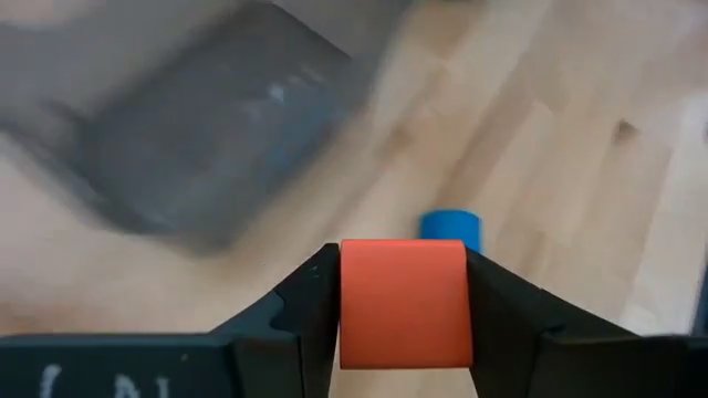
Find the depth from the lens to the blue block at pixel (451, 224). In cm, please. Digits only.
20.7
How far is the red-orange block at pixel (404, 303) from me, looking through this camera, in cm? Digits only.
8.3
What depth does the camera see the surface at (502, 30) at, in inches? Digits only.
11.9
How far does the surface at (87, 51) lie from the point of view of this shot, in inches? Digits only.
9.1
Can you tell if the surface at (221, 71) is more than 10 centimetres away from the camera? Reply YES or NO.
YES
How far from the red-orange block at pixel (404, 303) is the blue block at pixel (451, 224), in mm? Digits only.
131
